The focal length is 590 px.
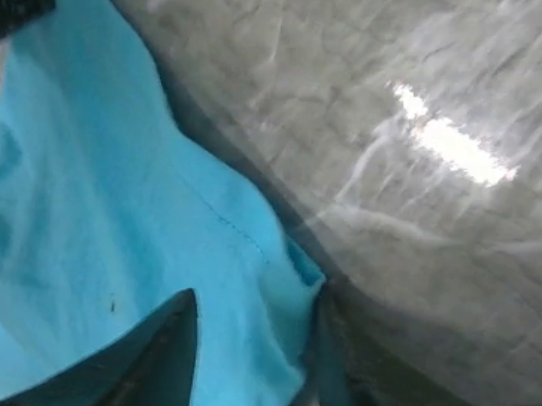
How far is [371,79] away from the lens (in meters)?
0.128

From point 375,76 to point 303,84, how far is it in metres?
0.020

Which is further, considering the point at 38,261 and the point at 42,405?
the point at 38,261

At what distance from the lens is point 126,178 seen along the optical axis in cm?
18.8

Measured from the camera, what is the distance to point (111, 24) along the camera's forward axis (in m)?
0.181

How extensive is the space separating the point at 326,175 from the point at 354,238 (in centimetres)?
1.6

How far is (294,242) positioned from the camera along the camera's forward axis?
151mm

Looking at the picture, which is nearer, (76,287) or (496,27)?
(496,27)

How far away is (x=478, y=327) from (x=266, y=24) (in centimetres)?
8.5

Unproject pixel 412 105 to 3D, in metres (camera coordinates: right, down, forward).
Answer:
(0.029, -0.020, 0.122)

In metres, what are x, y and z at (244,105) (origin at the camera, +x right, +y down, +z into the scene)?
(-0.007, -0.025, 0.155)

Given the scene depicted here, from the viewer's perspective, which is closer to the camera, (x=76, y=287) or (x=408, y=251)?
(x=408, y=251)

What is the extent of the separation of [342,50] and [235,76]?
3.5 cm

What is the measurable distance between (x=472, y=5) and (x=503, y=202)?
3.7 centimetres

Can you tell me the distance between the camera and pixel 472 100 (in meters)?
0.113

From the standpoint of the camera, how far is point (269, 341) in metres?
0.154

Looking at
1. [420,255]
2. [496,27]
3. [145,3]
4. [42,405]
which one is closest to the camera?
[42,405]

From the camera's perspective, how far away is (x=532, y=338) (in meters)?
0.114

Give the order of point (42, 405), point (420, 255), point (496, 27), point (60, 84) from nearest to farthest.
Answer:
point (42, 405) < point (496, 27) < point (420, 255) < point (60, 84)

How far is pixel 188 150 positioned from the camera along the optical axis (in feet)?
0.543

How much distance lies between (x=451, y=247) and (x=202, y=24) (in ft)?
0.288

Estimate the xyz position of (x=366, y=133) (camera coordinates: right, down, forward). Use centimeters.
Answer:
(2.1, -1.5, 13.1)

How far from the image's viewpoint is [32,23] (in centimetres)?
20.9
